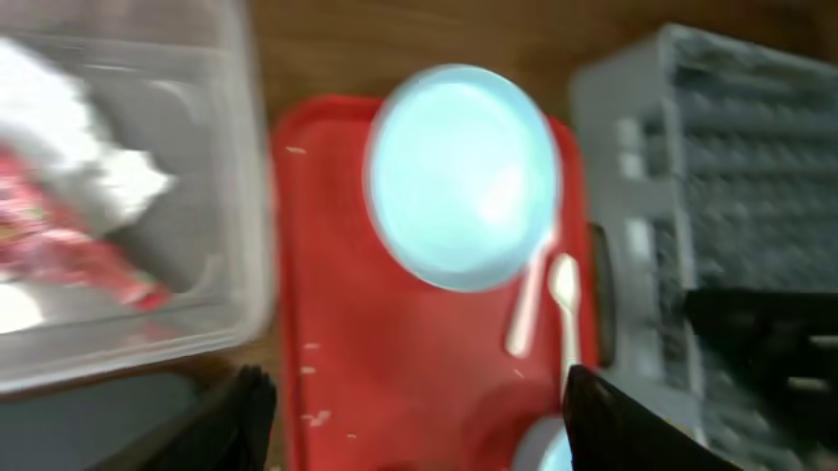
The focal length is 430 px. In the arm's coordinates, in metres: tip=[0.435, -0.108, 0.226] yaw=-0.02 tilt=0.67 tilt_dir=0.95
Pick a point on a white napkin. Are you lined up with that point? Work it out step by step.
White napkin: at (80, 131)
Spot straight below the gripper: (284, 306)
Gap right in the picture ≈ -0.120 m
Gap up in the picture ≈ 0.104 m
Picture right, in the arm's axes = (cos(yaw), sin(yaw)) = (cos(-0.02), sin(-0.02)) = (1.000, -0.020)
Picture up, in the arm's axes = (-sin(yaw), cos(yaw)) = (0.020, 1.000)
Move = gap right * picture right + gap up * picture up = -0.120 * (1.000, -0.020) + 0.104 * (0.020, 1.000) = (-0.118, 0.106) m
New position = tip + move = (0.435, -0.108) + (-0.118, 0.106) = (0.317, -0.002) m
Distance to move = sqrt((-0.118)^2 + 0.106^2) = 0.159 m
Lined up (within 0.02 m)? 0.159 >= 0.02, so no
